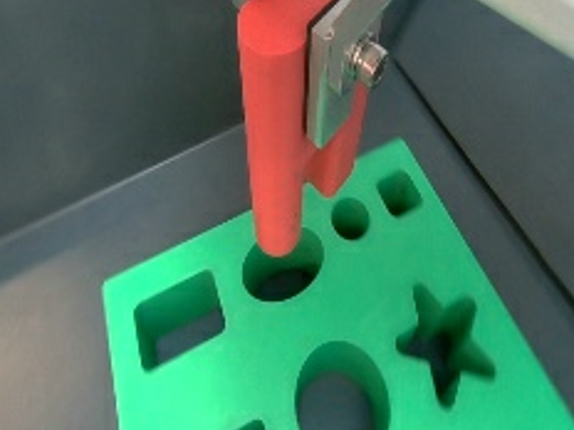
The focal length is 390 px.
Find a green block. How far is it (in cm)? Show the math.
Position in the image: (382, 290)
Edges: (107, 315), (508, 315)
Apparent size = 508 − 107 = 401 px
Physical size ≈ 24.8 cm
Depth = focal length × physical size / apparent size = 390 × 24.8 / 401 = 24.1 cm
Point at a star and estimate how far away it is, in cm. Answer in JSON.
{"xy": [441, 337], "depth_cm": 27.5}
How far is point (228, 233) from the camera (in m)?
0.265
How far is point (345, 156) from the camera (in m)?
0.174
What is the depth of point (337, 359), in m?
0.251
